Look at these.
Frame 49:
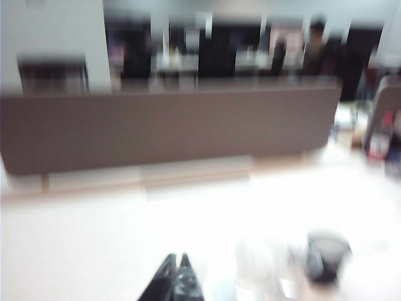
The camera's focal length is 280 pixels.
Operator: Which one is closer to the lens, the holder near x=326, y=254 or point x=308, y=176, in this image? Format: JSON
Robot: {"value": "holder near x=326, y=254"}
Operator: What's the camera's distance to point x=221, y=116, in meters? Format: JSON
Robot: {"value_m": 1.03}
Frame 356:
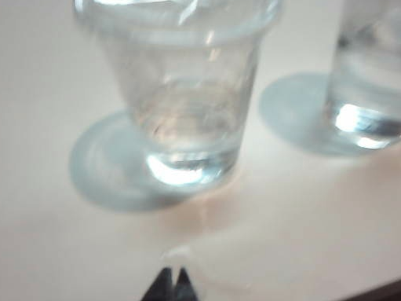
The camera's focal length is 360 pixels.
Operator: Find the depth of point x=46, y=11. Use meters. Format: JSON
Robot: {"value_m": 0.42}
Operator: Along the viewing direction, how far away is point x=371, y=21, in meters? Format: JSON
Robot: {"value_m": 0.20}
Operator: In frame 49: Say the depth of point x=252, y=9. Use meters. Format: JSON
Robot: {"value_m": 4.48}
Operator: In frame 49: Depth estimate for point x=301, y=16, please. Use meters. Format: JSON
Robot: {"value_m": 4.54}
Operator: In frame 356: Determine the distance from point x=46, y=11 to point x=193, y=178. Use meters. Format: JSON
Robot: {"value_m": 0.32}
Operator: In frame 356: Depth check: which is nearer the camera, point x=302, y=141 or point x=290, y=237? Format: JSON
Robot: {"value": "point x=290, y=237"}
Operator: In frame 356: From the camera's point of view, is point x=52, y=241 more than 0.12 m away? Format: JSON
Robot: {"value": true}
